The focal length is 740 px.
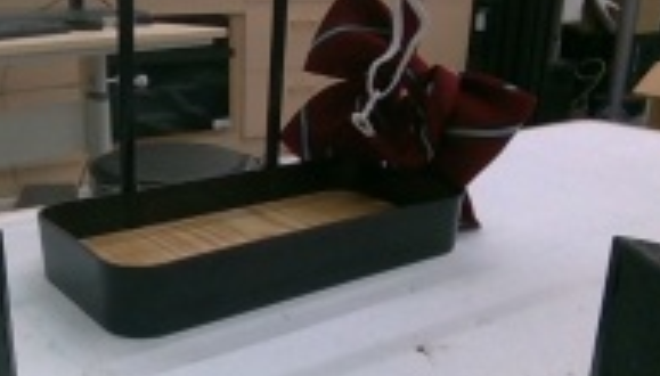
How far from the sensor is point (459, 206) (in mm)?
388

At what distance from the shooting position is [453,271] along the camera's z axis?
0.366 metres

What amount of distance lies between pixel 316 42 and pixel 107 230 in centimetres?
15.9

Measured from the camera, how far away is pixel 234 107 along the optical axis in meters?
3.025

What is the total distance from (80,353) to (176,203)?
13.0 cm

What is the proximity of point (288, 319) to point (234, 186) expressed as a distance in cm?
12.1

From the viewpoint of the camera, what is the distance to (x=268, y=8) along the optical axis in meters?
3.018

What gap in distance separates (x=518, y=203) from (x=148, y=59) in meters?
2.409

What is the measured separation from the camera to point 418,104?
39.1 cm

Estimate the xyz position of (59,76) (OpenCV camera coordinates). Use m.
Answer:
(-0.863, -0.357, 2.310)

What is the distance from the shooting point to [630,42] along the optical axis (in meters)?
3.647

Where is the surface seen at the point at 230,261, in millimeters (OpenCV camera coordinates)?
(-40, 29, 294)

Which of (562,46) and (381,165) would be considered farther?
(562,46)

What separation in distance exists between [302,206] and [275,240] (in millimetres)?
114

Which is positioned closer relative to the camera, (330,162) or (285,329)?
(285,329)

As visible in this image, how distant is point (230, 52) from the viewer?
2.975 metres

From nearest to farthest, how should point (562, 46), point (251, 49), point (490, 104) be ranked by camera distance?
point (490, 104)
point (251, 49)
point (562, 46)

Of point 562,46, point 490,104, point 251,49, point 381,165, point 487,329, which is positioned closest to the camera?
point 487,329

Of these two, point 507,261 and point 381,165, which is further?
point 381,165

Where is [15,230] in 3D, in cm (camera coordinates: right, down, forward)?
(-17.2, 2.3, 38.7)

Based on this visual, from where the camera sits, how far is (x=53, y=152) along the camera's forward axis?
197.9 cm

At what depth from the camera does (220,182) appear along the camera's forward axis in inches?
15.79

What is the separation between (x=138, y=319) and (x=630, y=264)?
214 millimetres
